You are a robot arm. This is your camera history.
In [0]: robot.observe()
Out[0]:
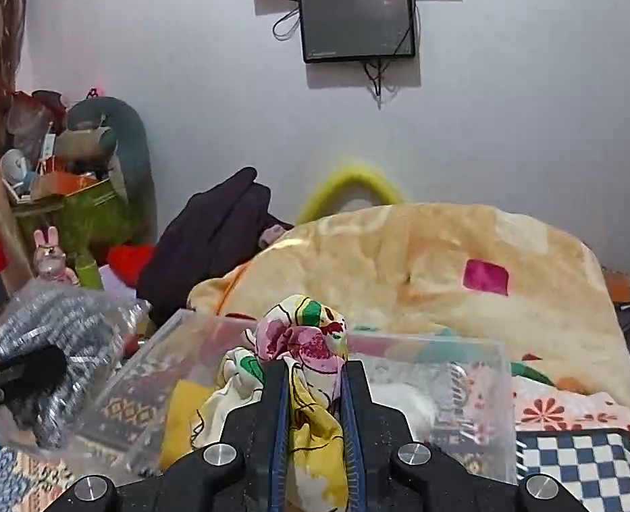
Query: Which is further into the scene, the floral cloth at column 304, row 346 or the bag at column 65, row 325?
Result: the bag
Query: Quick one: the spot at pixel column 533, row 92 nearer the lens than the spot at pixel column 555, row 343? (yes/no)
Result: no
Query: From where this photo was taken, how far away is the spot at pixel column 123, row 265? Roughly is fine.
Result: about 112 cm
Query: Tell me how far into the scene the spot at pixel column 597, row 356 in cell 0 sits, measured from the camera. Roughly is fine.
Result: about 51 cm
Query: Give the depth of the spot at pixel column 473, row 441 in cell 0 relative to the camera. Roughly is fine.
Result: about 27 cm
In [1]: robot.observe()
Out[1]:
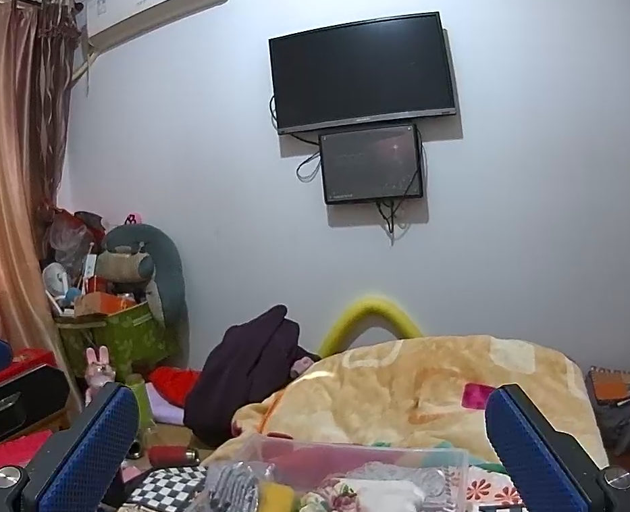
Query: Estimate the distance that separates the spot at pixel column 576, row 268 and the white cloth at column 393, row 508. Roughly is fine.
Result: about 156 cm
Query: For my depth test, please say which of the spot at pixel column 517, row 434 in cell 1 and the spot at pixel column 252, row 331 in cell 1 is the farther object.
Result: the spot at pixel column 252, row 331 in cell 1
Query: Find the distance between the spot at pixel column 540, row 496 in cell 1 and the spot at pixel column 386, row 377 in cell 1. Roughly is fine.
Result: about 88 cm
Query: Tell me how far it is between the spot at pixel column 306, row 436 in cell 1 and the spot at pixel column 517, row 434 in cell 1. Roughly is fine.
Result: about 78 cm
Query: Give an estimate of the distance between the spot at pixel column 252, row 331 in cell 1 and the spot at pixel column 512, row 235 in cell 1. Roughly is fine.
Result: about 108 cm
